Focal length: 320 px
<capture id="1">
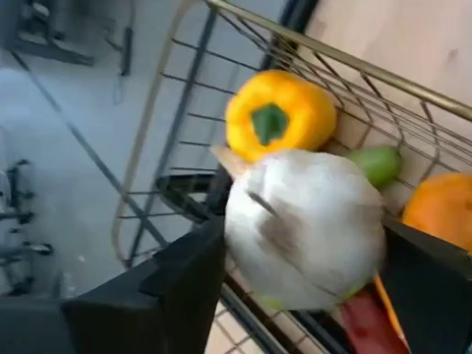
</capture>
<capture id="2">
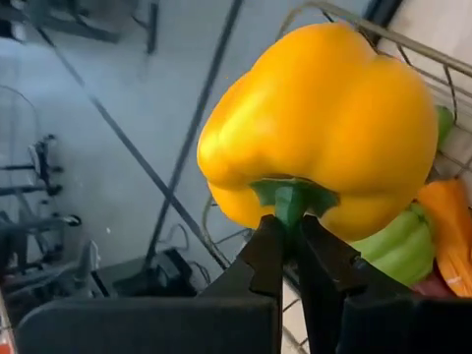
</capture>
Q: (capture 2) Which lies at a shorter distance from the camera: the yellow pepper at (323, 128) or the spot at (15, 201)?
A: yellow pepper at (323, 128)
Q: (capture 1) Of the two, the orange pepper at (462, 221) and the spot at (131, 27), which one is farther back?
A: spot at (131, 27)
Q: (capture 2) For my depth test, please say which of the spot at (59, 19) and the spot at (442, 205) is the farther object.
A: spot at (59, 19)
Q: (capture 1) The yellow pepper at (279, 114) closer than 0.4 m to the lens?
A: yes
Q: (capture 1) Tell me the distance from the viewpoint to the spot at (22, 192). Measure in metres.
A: 3.597
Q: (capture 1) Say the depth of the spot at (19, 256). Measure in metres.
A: 3.375
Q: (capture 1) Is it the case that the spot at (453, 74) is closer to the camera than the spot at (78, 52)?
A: yes
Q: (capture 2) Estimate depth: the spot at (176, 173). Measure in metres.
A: 2.041
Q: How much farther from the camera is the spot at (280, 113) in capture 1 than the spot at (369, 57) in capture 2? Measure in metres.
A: 0.135
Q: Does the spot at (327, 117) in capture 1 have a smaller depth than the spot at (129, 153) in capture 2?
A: yes
